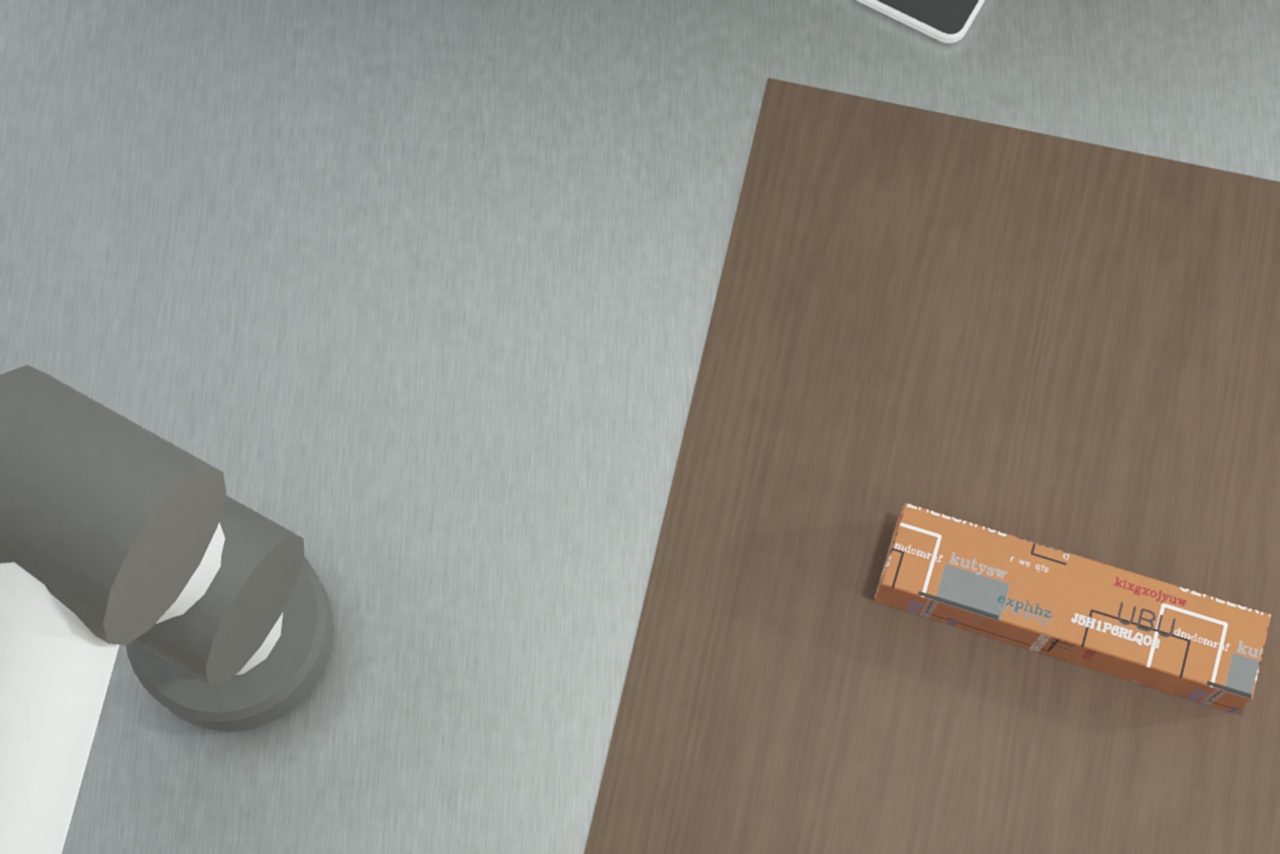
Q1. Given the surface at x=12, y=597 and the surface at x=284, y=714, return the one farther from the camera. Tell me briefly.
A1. Looks like the surface at x=284, y=714.

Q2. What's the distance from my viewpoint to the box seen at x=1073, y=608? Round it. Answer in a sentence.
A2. It's about 103 centimetres away.

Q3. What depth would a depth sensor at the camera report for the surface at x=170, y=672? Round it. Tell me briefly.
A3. 102 centimetres or so.

